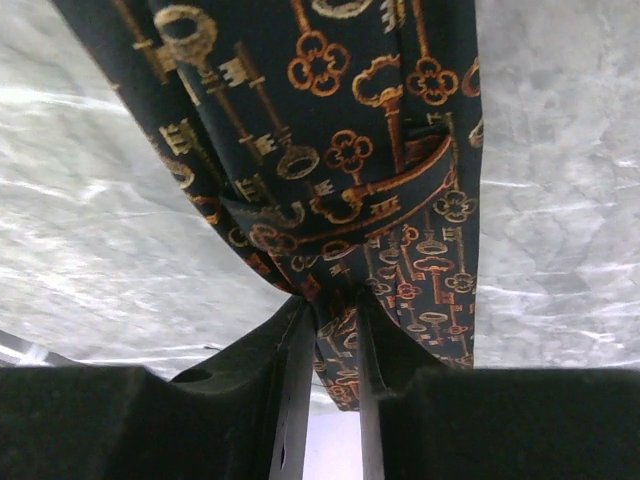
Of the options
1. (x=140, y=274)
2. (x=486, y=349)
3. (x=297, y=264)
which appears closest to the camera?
(x=297, y=264)

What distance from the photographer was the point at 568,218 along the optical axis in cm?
11.9

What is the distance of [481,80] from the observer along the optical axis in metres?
0.082

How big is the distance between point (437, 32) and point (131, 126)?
0.207ft

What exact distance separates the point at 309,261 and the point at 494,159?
0.052 meters

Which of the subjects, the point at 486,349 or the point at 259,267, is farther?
the point at 486,349

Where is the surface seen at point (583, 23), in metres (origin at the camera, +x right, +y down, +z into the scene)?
(0.046, -0.038, 0.072)

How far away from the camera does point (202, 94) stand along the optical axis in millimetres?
76

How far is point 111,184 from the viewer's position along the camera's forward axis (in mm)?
107

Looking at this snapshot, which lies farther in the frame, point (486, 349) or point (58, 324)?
point (486, 349)

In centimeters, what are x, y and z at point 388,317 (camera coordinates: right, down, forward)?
(1.7, 1.9, 10.8)

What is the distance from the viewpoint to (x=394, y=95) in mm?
80

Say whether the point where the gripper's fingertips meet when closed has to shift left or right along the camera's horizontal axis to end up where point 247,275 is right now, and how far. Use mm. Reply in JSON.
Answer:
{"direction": "left", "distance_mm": 29}

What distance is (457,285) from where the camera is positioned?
130 millimetres

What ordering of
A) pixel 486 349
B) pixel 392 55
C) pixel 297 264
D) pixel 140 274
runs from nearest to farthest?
pixel 392 55, pixel 297 264, pixel 140 274, pixel 486 349

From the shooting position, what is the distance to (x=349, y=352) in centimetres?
15.4

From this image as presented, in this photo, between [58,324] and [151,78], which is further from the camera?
[58,324]

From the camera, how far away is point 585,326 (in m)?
0.184

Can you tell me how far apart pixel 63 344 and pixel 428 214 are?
16.5cm

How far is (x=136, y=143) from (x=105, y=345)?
12.5 cm

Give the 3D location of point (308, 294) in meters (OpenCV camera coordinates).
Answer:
(-0.003, 0.016, 0.125)

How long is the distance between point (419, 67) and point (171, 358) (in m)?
0.175

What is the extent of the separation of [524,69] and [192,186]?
70 millimetres

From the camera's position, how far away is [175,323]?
17.3 cm

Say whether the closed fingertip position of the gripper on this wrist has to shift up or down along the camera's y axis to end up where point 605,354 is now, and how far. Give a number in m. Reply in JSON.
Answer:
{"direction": "down", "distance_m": 0.042}

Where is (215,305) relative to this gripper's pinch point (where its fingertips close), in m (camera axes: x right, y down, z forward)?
(-0.043, 0.006, 0.011)

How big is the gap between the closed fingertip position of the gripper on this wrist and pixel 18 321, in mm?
120
